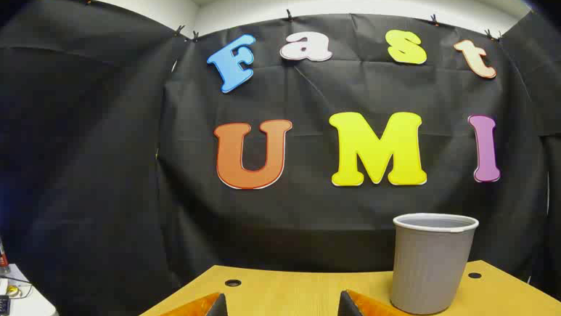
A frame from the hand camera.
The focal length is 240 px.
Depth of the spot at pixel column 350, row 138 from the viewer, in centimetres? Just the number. 69.8
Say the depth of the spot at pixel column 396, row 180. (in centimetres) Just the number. 64.0
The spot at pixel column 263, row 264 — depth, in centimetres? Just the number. 65.7
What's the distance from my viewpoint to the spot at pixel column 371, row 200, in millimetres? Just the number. 637
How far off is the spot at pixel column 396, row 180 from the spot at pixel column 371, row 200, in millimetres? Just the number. 109
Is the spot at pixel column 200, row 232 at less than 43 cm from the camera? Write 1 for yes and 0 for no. 0
